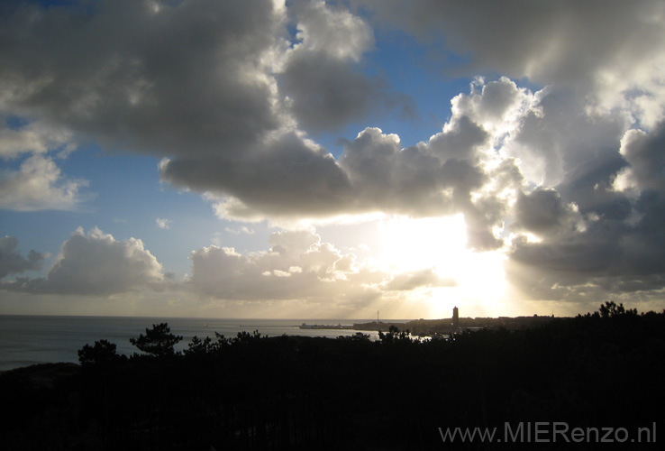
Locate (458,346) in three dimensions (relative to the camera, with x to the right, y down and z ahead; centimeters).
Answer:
(962, 927, 3256)

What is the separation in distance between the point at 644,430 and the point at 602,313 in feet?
50.4

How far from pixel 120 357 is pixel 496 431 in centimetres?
2839

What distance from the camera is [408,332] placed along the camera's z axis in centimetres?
3619

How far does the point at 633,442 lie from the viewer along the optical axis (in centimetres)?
1736

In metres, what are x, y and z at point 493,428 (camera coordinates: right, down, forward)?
(10.07, 12.72, 26.64)

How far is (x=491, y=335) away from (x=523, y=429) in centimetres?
1348

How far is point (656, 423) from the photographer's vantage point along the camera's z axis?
17.4m

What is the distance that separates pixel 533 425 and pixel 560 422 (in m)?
1.34

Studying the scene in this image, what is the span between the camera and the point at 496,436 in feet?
83.8

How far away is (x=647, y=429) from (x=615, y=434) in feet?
3.93

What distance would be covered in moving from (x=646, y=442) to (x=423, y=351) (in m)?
18.0

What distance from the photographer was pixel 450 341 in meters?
35.0

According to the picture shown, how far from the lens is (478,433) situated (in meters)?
27.0

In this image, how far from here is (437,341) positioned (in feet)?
121

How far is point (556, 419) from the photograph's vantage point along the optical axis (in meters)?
18.5

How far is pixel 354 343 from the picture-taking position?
4047 cm

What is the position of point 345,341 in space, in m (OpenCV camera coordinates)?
(1.45, 12.81, 47.09)
